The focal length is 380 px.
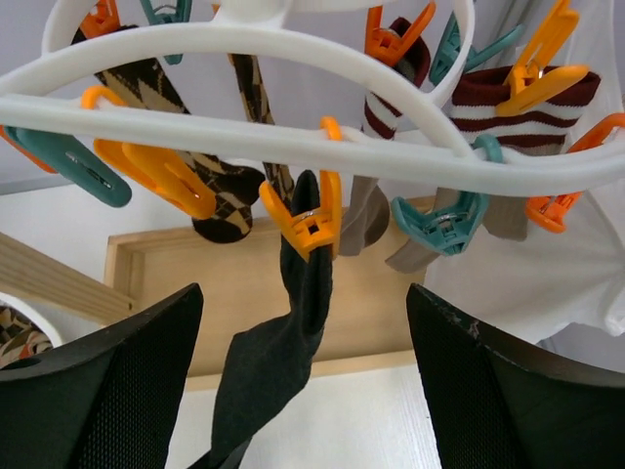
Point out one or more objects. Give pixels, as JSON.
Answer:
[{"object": "orange clip", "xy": [311, 220]}, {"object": "hanger", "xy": [244, 137]}, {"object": "argyle socks", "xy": [220, 195]}, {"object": "striped sock", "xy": [508, 98]}]

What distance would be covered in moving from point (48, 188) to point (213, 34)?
2.336 ft

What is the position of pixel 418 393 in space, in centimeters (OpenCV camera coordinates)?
(14.7, 21.6, 52.8)

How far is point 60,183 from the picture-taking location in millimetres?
693

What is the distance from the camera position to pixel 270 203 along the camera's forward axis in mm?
145

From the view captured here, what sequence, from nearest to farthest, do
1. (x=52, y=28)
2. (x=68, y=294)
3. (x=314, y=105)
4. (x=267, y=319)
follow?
1. (x=52, y=28)
2. (x=68, y=294)
3. (x=267, y=319)
4. (x=314, y=105)

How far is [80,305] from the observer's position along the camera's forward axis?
44.3 cm

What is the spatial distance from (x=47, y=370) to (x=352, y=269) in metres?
0.54

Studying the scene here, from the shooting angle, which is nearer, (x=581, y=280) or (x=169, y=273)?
(x=581, y=280)

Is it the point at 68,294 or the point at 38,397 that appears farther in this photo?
the point at 68,294

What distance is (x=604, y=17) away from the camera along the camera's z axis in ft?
0.86

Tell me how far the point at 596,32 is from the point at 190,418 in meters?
0.60

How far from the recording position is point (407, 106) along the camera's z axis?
0.12 meters

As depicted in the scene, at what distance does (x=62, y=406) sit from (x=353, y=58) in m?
0.12

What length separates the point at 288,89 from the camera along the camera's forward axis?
0.60 meters

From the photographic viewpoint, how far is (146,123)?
0.392ft

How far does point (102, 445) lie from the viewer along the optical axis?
7.9cm

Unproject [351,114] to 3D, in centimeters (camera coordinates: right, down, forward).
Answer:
(6.9, -22.0, 68.4)
